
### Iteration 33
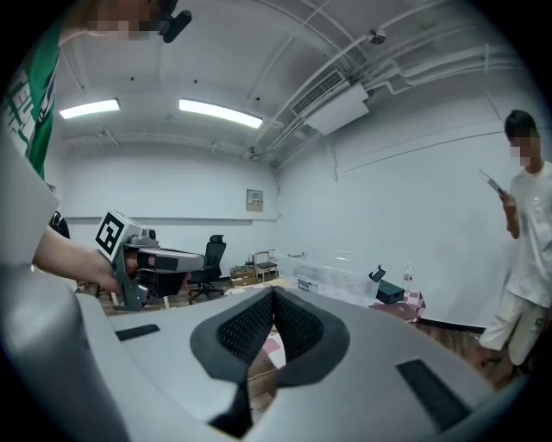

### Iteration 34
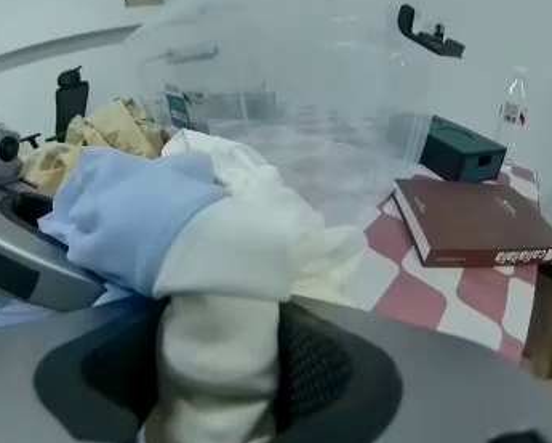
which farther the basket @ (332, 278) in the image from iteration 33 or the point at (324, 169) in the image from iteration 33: point at (324, 169) in the image from iteration 33
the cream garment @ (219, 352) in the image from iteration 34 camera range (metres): 0.08
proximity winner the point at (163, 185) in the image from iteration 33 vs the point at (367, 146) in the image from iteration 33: point at (367, 146) in the image from iteration 33
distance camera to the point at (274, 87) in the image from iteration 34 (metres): 0.21
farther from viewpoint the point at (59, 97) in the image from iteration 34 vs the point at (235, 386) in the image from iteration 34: point at (59, 97) in the image from iteration 34
